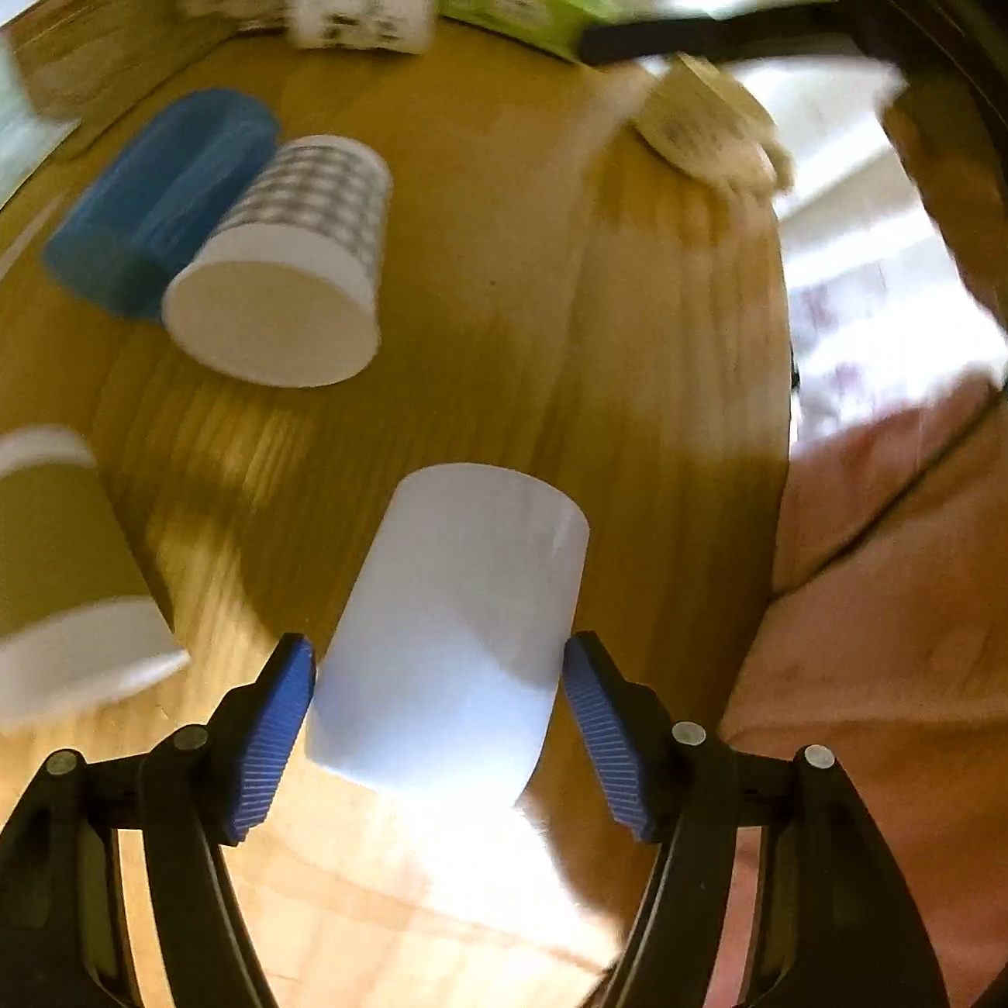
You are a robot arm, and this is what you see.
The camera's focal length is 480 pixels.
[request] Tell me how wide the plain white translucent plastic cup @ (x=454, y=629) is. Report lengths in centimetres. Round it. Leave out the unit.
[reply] 6
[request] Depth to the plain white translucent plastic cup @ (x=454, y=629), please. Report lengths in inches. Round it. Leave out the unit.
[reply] 4
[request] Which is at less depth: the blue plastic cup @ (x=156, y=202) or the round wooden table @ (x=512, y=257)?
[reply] blue plastic cup
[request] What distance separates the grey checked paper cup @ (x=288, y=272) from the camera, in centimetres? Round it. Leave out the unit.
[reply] 12
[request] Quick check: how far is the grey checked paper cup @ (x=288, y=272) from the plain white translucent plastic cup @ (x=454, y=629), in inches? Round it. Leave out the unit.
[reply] 4
